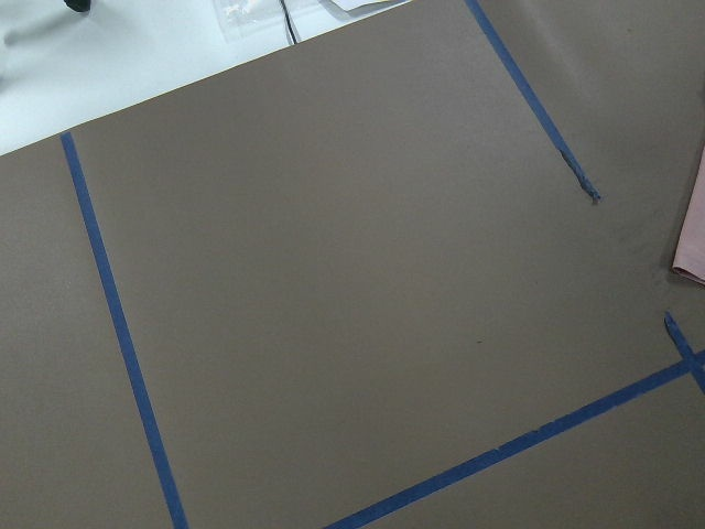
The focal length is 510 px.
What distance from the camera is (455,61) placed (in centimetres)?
47.9

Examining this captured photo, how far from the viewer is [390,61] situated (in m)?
0.481

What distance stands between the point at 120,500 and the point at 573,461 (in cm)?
33.7

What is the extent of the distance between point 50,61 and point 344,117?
1.313 ft

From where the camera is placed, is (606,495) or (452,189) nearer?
(606,495)

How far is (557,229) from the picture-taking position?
429 millimetres

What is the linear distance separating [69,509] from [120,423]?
0.069 meters

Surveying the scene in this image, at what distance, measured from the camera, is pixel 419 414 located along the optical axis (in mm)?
391

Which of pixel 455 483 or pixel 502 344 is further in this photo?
pixel 502 344

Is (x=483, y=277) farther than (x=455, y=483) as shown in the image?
Yes

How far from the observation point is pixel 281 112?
18.45 inches

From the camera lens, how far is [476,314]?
0.411 meters

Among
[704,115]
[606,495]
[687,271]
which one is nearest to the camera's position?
[606,495]

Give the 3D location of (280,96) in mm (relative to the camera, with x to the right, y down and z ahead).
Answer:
(-67, -158, 474)

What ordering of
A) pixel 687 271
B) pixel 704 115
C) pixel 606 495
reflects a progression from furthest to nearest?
pixel 704 115 > pixel 687 271 > pixel 606 495

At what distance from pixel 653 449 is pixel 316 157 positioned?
1.162 feet

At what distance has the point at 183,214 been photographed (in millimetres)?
443

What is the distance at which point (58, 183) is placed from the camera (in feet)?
1.493

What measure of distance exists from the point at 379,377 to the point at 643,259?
238mm

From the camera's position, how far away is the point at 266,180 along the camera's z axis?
17.73 inches

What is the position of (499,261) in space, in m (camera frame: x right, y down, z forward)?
(0.121, -0.005, 0.423)

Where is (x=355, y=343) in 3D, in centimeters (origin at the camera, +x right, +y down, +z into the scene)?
(0.2, 6.0, 40.8)

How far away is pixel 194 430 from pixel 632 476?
328mm
